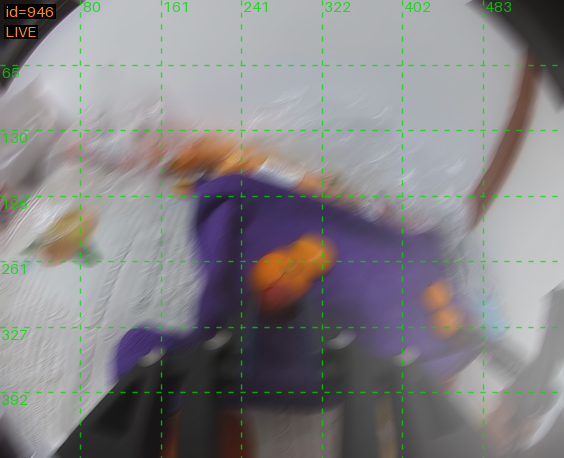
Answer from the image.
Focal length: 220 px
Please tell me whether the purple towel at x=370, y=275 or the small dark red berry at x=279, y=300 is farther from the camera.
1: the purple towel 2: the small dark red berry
1
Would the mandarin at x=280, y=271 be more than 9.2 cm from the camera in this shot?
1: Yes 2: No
1
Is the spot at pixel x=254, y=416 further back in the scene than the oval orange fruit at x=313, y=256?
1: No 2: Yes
1
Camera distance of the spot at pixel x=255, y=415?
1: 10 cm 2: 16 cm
1
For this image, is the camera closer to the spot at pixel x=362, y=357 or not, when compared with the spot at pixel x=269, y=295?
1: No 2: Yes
2
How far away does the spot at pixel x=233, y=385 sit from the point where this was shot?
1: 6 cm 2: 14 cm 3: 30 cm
1
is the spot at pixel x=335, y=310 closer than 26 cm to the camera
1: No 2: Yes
2
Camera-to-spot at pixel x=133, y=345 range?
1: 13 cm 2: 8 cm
2
